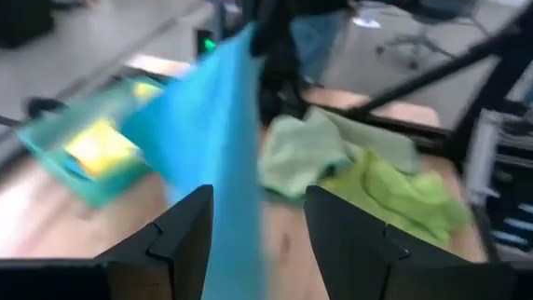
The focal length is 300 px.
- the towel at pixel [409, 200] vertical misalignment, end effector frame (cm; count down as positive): 16.4
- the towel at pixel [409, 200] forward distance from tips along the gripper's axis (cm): 28.5
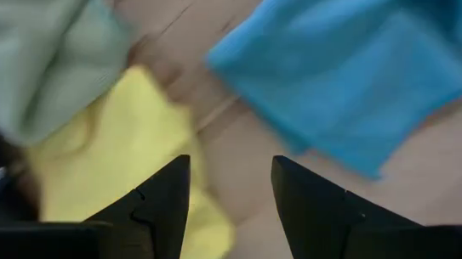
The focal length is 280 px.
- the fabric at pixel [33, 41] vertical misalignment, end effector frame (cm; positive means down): -4.3
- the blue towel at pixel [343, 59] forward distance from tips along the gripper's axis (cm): 11.7
